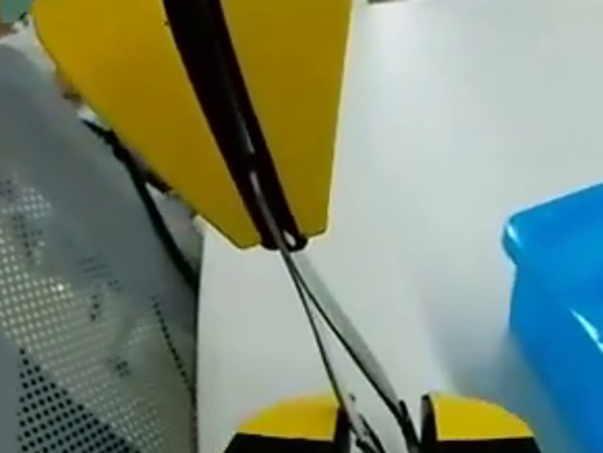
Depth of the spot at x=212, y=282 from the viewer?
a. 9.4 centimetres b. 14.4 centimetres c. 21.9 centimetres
c
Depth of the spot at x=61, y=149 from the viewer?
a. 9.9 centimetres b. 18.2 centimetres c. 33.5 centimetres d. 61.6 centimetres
b
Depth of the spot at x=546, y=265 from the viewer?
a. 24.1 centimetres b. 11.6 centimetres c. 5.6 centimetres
b
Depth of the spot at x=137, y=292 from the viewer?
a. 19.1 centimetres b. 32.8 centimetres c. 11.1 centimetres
a
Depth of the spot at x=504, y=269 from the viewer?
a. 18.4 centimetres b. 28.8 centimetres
a
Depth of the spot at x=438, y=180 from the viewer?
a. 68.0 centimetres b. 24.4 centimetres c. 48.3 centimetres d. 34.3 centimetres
b
